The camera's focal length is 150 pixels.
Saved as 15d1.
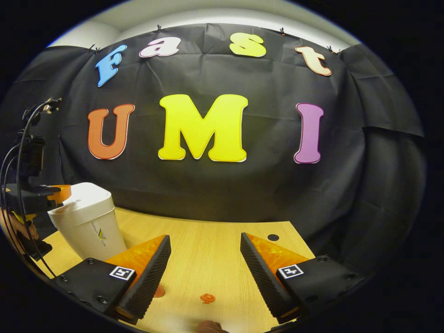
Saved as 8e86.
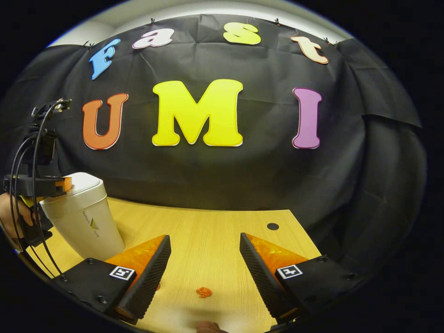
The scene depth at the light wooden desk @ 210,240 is 47.7 centimeters.
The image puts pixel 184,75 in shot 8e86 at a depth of 50.8 centimeters.
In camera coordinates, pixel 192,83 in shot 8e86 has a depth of 51.8 centimeters.
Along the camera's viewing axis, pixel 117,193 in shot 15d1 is 62.0 centimeters out.
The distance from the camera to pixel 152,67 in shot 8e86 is 48.8 centimeters.
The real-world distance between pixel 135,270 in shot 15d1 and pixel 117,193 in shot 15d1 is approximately 73.9 centimeters.
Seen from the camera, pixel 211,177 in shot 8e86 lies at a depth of 61.8 centimeters.
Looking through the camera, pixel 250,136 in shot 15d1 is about 58.6 centimeters away.
